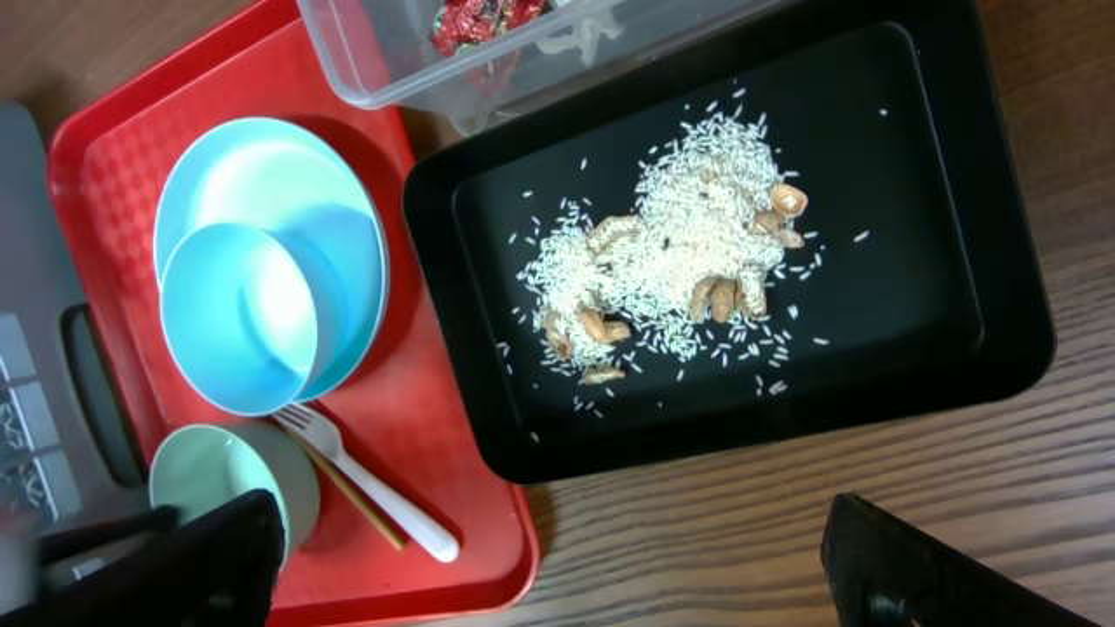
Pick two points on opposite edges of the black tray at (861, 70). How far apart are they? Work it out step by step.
Actual size ≈ 27.1 cm
Edge pixels: (438, 312), (1011, 173)
Apparent size = sqrt((1011 - 438)^2 + (312 - 173)^2) = 590 px
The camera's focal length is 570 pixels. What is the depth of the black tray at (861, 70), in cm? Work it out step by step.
Depth = focal length * actual size / apparent size = 570 * 27.1 / 590 = 26.2 cm
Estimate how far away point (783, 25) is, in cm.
25.3
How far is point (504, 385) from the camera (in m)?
0.34
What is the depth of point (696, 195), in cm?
29.0
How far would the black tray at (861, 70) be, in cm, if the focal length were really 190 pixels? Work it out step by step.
Depth = focal length * actual size / apparent size = 190 * 27.1 / 590 = 8.7 cm
